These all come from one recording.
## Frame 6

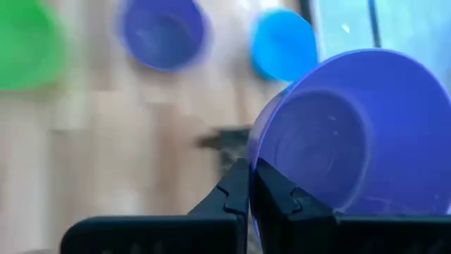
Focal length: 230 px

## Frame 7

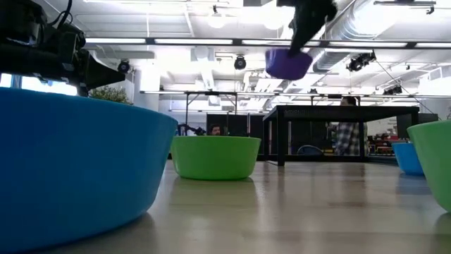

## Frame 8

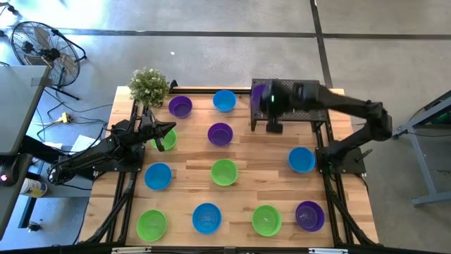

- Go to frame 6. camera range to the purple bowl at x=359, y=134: 5.9 in
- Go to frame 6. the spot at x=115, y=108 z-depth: 12.3 in
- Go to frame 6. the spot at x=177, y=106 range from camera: 13.4 in
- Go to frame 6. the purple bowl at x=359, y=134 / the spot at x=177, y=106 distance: 10.0 in
